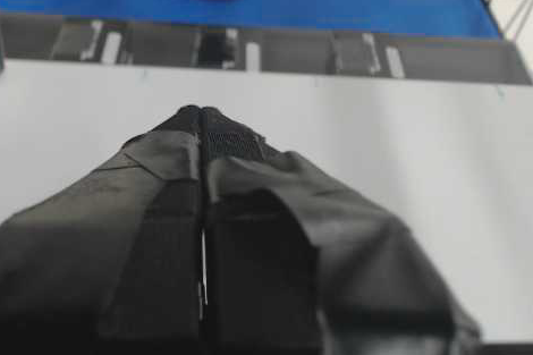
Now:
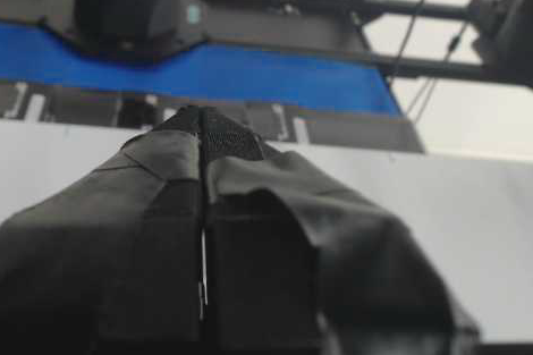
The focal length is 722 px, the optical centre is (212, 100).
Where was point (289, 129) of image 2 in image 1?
[382, 60]
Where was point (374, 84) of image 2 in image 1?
[471, 3]
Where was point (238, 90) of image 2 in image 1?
[323, 16]
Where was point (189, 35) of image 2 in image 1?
out of view
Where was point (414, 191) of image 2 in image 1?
[527, 129]
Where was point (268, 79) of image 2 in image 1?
[354, 4]
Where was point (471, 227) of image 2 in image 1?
out of view
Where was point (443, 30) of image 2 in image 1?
out of view
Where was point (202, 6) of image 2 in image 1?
out of view
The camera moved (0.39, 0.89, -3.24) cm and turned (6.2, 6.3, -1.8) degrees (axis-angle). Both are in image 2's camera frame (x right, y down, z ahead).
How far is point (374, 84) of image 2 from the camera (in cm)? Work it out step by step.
Match in image 1: (471, 3)
Lens distortion: small
With the camera's turn undone = (471, 3) rotated by (-6.2, -6.3, 1.8) degrees = (384, 90)
Parallax in x = 384 − 374 = 10 px
Pixels from centre = 384 − 212 = 172 px
Depth = (focal length × move right − pixels from centre × move ahead) ÷ parallax = (722 × 0.39 − 172 × (-3.24)) ÷ 10 = (281.58 − (-557.28)) ÷ 10 = 838.86 ÷ 10 = 83.9 cm
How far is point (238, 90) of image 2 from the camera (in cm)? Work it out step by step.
Match in image 1: (323, 16)
Lens distortion: small
With the camera's turn undone = (323, 16) rotated by (-6.2, -6.3, 1.8) degrees = (244, 97)
Parallax in y = 97 − 90 = 7 px, too small to triangulate
Depth ≈ 78.0 cm
